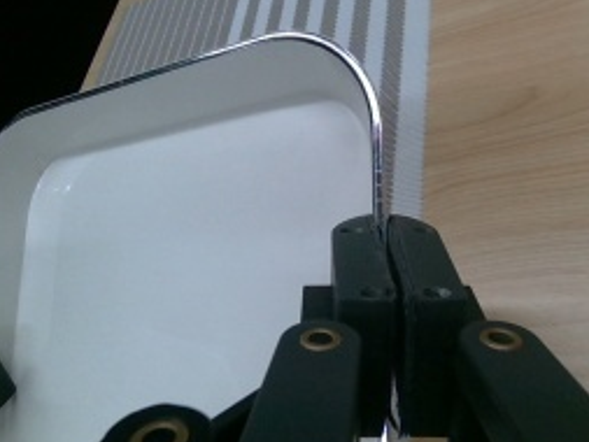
**What depth does the camera see pixel (529, 361) at?
[A] 6.3 cm
[B] 9.6 cm**
[A] 6.3 cm

**What depth does the camera see pixel (476, 385) at?
[A] 1.5 cm
[B] 6.3 cm
[C] 0.7 cm
[D] 3.0 cm**
[B] 6.3 cm

**What depth does the camera see pixel (171, 275) at?
[A] 17.4 cm
[B] 28.9 cm**
[A] 17.4 cm

**What depth does the camera see pixel (448, 294) at?
[A] 12.9 cm
[B] 22.4 cm
[C] 7.4 cm
[D] 4.3 cm**
[C] 7.4 cm

**What depth does the camera see pixel (238, 29) at?
[A] 79.2 cm
[B] 36.4 cm**
[B] 36.4 cm

**What depth does the camera see pixel (429, 168) at?
[A] 34.1 cm
[B] 51.3 cm
[C] 22.7 cm**
[C] 22.7 cm

**Distance of pixel (513, 12) from the lens?
[A] 23.8 cm
[B] 45.7 cm**
[A] 23.8 cm

